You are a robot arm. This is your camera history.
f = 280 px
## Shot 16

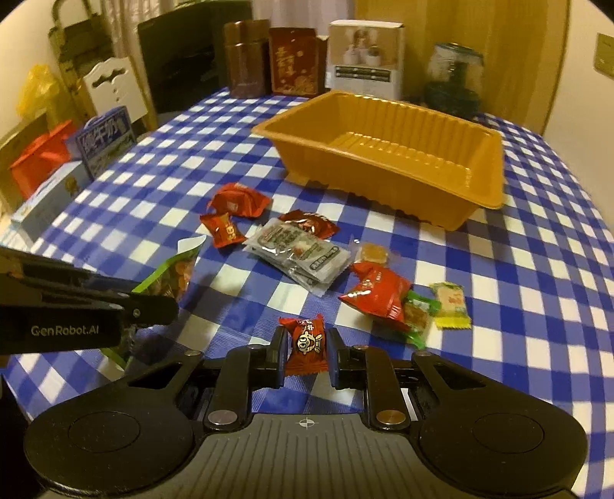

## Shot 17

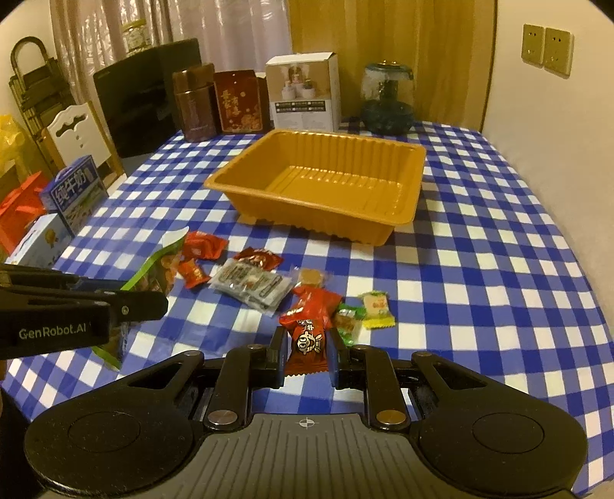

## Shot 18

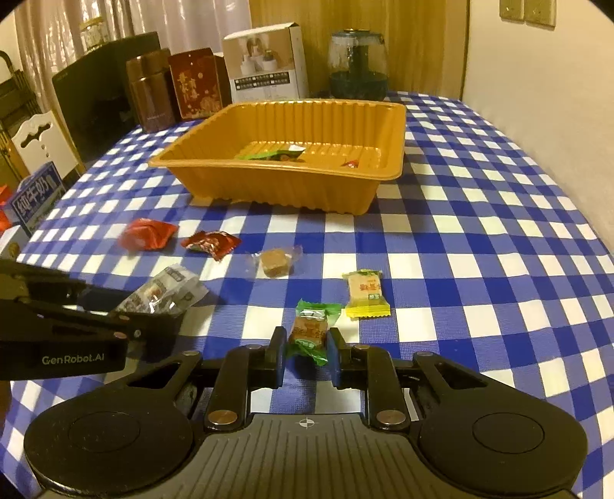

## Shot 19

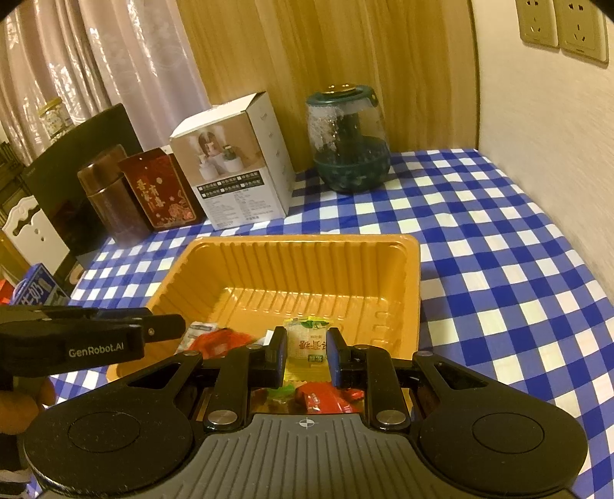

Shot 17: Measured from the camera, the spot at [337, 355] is 99mm away.
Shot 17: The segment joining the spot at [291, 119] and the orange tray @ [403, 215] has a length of 415mm.
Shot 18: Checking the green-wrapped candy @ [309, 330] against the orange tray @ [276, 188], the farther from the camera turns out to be the orange tray.
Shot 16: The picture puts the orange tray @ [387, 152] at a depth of 388mm.
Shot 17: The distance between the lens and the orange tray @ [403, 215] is 288mm.
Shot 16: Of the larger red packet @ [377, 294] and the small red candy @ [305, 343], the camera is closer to the small red candy.
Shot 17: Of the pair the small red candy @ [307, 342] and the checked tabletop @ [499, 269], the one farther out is the checked tabletop.
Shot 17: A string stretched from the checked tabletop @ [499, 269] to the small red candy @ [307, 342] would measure 302mm.
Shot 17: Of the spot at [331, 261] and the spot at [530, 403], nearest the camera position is the spot at [530, 403].
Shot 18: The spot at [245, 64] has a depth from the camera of 442mm.
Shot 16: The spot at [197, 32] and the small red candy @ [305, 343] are 951mm apart.
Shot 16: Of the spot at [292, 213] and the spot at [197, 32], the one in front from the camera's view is the spot at [292, 213].
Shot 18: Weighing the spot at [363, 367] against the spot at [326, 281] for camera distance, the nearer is the spot at [363, 367].
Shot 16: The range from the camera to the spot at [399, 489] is 36mm.
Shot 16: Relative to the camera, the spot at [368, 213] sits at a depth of 294mm.
